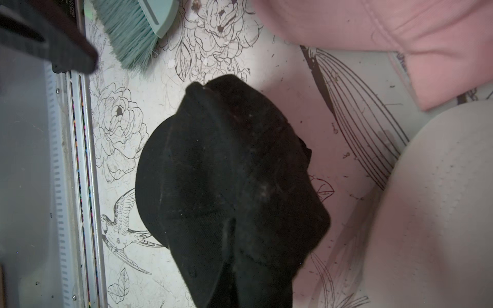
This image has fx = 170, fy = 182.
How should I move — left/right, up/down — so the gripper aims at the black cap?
About 0.8 cm left and 1.4 cm up.
